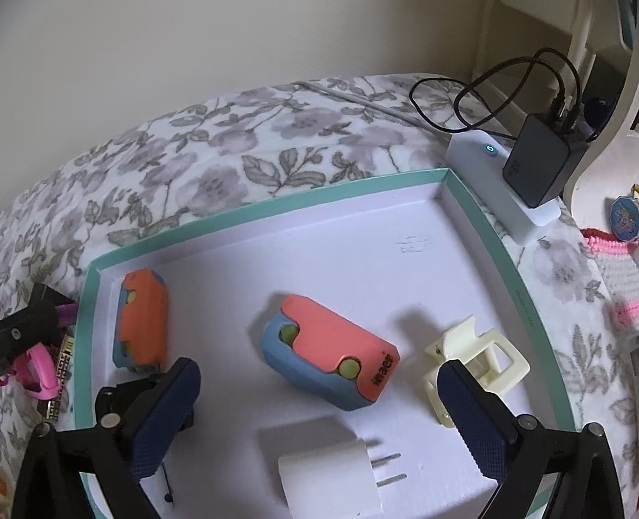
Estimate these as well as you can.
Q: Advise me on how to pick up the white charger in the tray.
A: Grip it by its white plastic body and avoid bending the metal prongs.
Q: How far away from the viewer does the white charger plug seen at <330, 483> sit, in m?
A: 0.097 metres
Q: What is the true 3D distance from the white charger plug seen at <330, 483> to the surface at <159, 108>, in m?
A: 0.507 metres
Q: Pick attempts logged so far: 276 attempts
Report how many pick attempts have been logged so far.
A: 276 attempts
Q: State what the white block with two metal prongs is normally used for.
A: Charging devices from a wall outlet
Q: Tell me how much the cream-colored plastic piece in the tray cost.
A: I can't tell its price from the photo.
